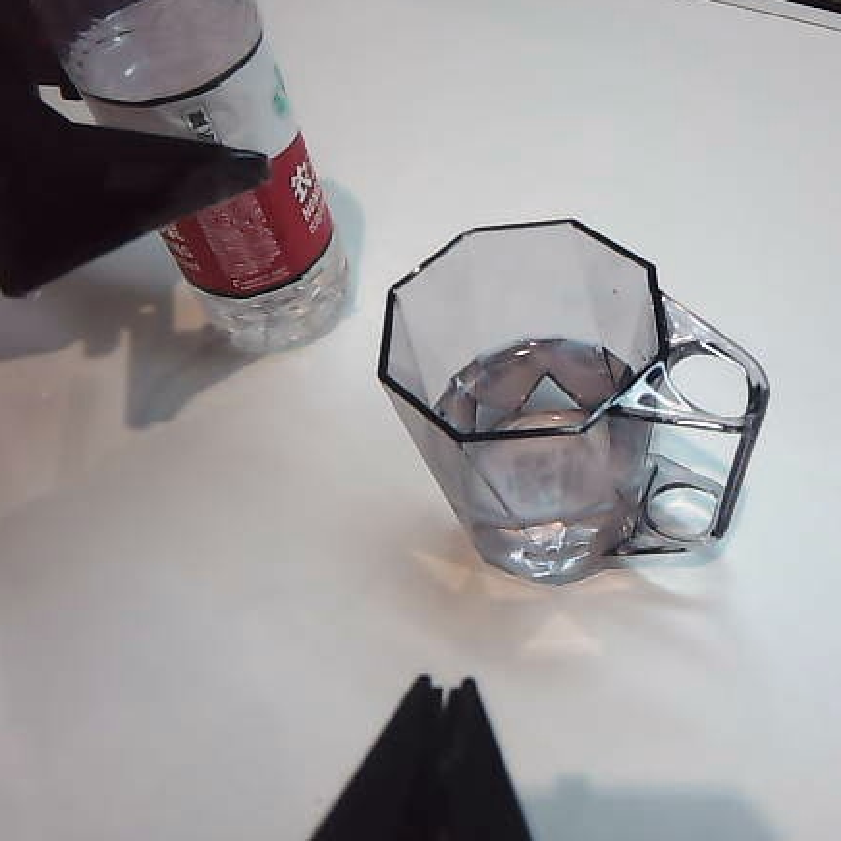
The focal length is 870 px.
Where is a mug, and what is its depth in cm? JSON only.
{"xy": [531, 350], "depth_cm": 29.4}
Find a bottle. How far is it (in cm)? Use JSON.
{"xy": [145, 10], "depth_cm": 25.8}
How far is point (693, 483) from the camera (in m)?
0.304
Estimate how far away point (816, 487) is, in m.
0.313
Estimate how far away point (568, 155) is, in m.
0.437
